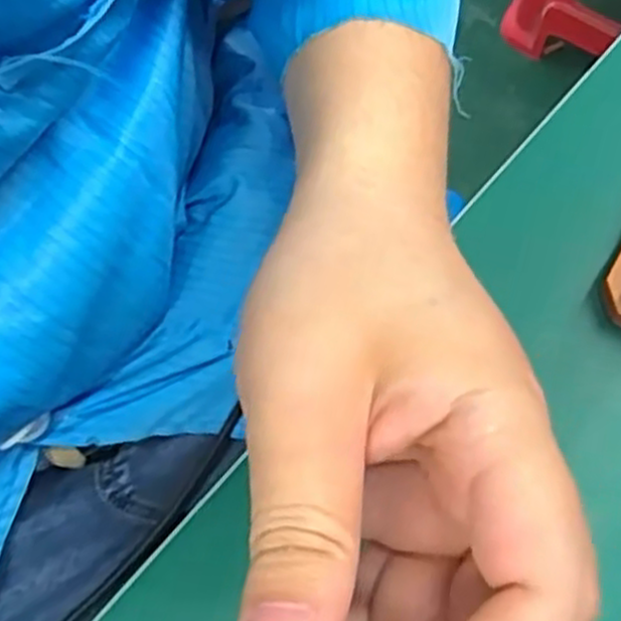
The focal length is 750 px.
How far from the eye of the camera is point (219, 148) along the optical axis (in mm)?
386

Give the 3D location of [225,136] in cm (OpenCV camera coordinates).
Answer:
(-4.1, -9.1, 39.1)

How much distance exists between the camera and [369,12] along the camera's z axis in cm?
23.2

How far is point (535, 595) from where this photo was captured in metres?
0.138

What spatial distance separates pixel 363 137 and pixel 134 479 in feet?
0.886

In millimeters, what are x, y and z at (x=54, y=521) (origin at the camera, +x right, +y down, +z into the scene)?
(-120, 99, 430)

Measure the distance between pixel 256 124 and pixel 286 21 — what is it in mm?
133

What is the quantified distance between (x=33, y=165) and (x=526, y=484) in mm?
240

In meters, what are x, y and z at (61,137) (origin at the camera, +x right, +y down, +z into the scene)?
(-0.095, -0.071, 0.317)

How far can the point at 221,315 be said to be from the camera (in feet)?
1.281

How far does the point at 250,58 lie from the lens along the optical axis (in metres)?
0.411

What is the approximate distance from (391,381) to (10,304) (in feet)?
0.650

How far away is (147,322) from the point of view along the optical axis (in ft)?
1.224

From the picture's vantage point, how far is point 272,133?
1.270 ft

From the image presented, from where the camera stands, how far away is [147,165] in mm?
325

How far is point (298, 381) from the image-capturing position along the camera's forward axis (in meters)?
0.167

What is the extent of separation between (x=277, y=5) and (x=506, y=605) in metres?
0.212
